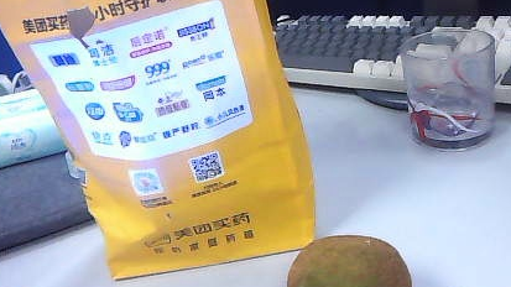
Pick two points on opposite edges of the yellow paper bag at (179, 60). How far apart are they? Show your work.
Real span ≈ 14.7 cm
Opposite edges: (43, 95), (271, 37)
Span in pixels = √((271 - 43)² + (95 - 37)²) = 235 px
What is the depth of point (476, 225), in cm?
40.3
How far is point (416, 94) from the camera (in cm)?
50.9
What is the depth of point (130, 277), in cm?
42.0
